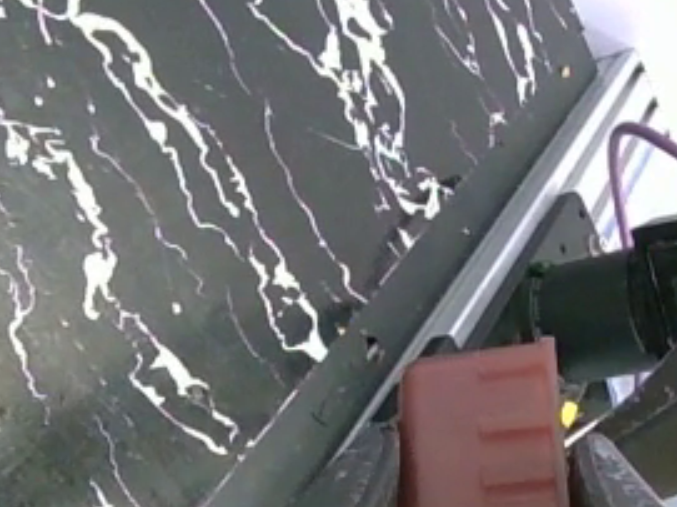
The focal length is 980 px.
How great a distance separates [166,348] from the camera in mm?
319

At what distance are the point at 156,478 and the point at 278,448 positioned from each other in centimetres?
5.8

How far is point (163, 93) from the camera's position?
1.132 ft

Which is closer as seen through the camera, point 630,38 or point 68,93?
point 68,93

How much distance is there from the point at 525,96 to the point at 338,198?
20.2 cm

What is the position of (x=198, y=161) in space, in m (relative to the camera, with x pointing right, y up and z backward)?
(-0.047, 0.031, -0.350)

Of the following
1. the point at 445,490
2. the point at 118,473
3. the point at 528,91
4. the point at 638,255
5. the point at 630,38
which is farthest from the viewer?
the point at 630,38

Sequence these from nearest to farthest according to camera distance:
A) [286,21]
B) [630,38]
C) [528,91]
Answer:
1. [286,21]
2. [528,91]
3. [630,38]

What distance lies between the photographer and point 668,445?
0.181m

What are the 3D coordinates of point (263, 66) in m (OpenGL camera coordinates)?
(-0.027, 0.071, -0.387)

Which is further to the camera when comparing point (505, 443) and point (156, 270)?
point (156, 270)

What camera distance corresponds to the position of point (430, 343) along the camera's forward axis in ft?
1.443

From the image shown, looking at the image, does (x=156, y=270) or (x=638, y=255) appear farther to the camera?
(x=638, y=255)

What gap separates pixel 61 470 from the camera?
0.280 metres

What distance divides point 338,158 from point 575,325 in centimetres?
14.3

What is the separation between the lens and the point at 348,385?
0.393 m

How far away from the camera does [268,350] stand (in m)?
0.353

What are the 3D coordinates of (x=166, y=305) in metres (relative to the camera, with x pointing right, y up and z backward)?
(-0.054, -0.017, -0.323)

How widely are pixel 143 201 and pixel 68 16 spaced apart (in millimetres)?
60

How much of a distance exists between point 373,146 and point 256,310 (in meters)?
0.112

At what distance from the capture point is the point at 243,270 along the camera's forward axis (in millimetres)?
354

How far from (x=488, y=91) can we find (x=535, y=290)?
0.118 meters

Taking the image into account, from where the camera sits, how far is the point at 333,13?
0.432 metres
